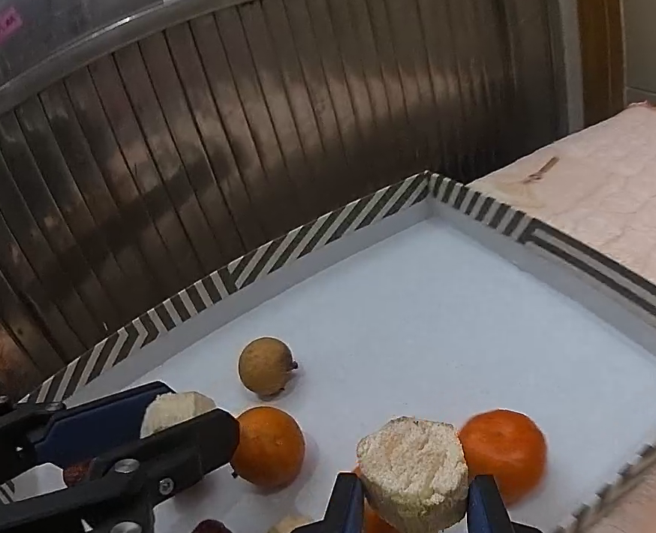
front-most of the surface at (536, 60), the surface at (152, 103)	the surface at (152, 103)
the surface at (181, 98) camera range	0.36 metres
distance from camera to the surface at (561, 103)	0.60 metres
